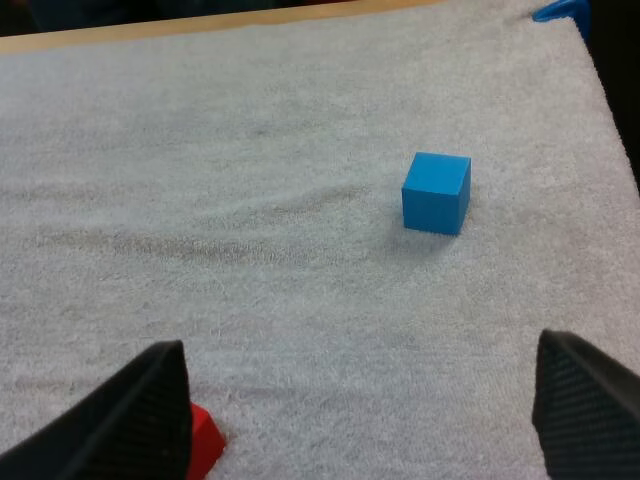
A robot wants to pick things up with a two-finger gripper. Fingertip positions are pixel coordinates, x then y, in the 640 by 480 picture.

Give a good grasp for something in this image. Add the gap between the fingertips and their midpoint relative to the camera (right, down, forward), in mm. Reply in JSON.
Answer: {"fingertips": [[394, 198], [479, 210]], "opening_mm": 62, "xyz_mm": [79, -33, 442]}

